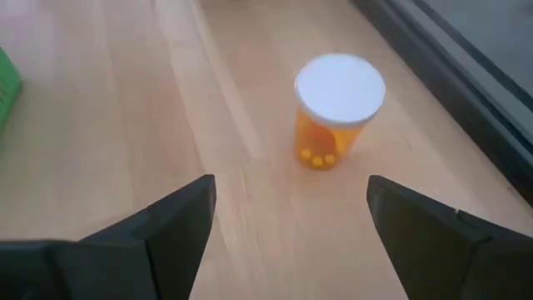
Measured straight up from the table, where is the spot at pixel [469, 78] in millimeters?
19 mm
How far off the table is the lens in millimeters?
175 mm
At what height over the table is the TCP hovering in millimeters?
70 mm
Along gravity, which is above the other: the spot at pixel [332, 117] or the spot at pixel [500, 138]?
the spot at pixel [332, 117]
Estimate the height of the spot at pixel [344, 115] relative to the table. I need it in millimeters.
66 mm
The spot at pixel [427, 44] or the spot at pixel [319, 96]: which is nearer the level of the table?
the spot at pixel [427, 44]
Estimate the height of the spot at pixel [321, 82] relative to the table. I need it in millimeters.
65 mm
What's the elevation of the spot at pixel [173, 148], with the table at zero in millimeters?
0 mm
